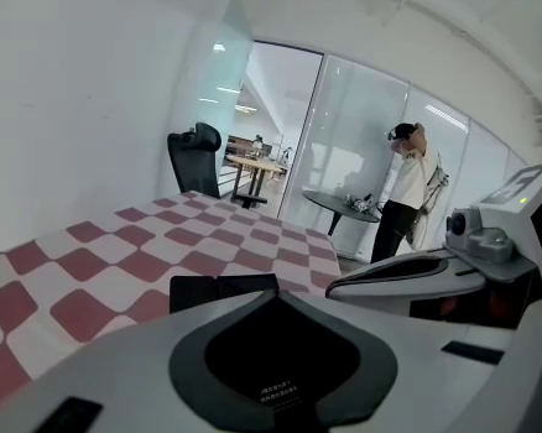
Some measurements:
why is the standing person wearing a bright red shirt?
the shirt isn't red, it's white.
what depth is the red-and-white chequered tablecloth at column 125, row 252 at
30.8 centimetres
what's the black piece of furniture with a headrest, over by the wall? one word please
chair
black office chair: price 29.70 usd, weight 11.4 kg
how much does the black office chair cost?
29.70 usd
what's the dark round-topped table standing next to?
the person in black trousers
